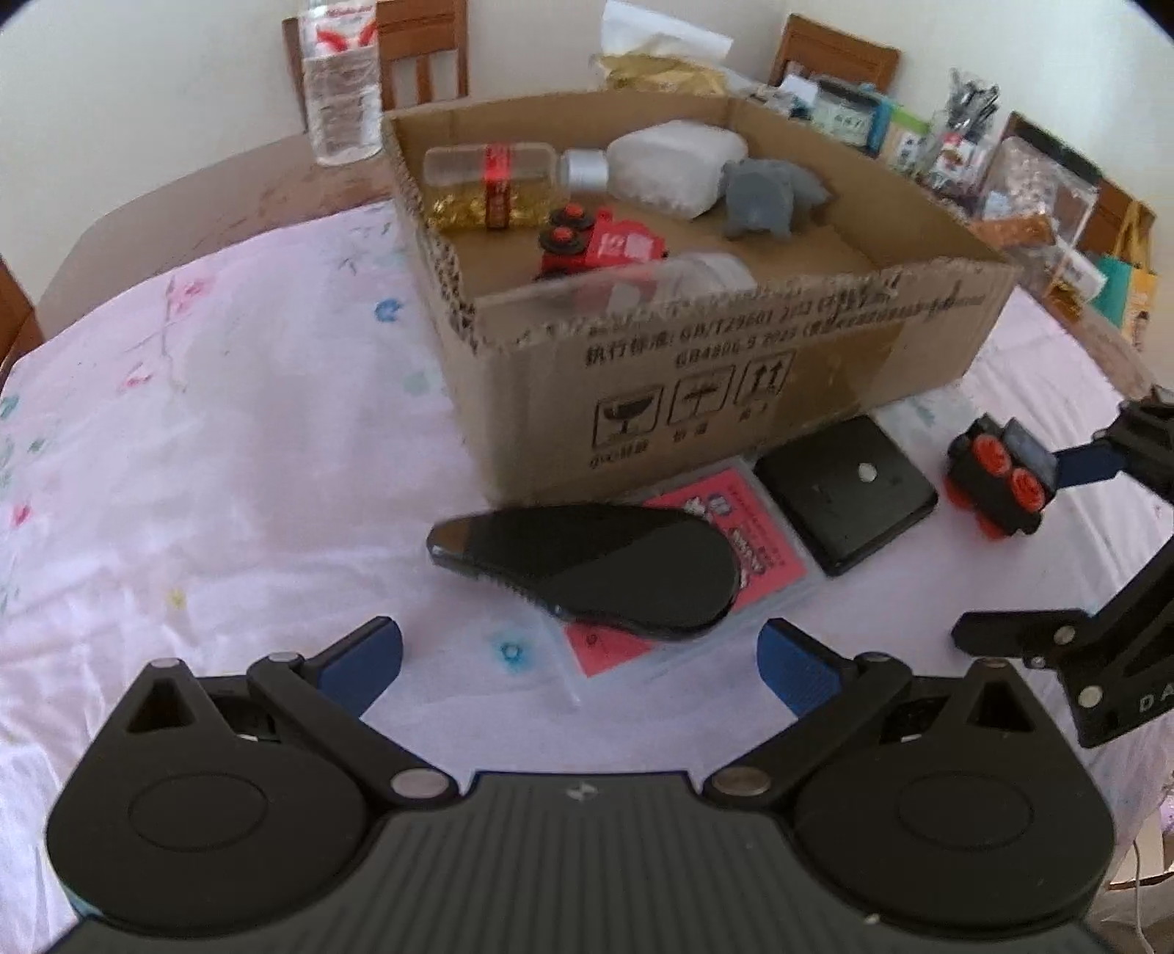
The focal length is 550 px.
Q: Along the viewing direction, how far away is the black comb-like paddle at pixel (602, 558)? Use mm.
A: 146 millimeters.
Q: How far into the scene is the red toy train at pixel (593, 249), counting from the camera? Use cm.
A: 19.5 centimeters.
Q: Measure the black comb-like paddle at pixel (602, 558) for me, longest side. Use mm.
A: 86 millimeters.
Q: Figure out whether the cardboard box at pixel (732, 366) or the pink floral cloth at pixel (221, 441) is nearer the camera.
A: The cardboard box.
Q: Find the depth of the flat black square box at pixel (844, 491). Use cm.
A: 18.2 centimeters.
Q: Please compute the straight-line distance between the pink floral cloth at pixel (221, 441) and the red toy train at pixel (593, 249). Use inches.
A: 6.6 inches.
